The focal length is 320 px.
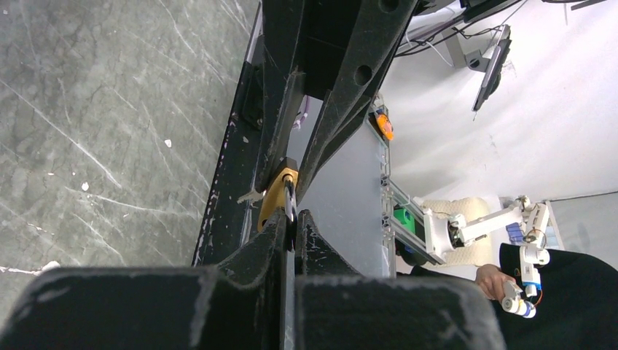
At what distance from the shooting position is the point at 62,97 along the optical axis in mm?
306

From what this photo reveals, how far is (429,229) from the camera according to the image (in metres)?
1.019

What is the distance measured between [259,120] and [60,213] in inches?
12.02

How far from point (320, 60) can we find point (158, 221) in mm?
273

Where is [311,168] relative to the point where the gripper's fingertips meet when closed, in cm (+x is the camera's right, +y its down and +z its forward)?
(0.8, -2.2, 2.0)

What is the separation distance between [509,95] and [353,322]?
1433 millimetres

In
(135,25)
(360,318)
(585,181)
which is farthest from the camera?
(585,181)

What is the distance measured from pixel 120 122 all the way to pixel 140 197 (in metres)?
0.087

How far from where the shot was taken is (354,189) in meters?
0.744

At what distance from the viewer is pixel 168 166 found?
1.242ft

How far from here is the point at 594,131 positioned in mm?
1387

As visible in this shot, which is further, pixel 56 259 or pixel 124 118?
pixel 124 118

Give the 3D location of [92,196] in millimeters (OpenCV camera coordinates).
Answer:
(-212, 19, 306)

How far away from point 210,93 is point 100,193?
21.2 centimetres

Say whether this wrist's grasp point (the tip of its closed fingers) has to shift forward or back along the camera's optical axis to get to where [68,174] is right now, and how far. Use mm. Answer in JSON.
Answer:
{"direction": "forward", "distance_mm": 145}

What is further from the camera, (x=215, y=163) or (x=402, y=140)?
(x=402, y=140)

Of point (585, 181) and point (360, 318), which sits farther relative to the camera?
point (585, 181)

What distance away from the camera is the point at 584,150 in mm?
1546

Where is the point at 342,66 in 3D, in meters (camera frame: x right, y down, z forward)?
(0.016, -0.052, 0.148)

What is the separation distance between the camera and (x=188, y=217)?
15.10 inches

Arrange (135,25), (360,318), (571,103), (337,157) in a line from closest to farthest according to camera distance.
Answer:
(360,318)
(135,25)
(337,157)
(571,103)

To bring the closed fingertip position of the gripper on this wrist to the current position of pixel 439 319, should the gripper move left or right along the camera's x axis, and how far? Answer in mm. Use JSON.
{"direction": "right", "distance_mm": 19}

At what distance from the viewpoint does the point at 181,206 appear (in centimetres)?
38.0

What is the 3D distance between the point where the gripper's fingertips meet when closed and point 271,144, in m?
0.041

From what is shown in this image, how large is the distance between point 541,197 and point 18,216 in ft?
8.516

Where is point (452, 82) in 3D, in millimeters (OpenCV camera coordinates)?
(528, -345, 1147)

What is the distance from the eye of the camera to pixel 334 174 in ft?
2.249
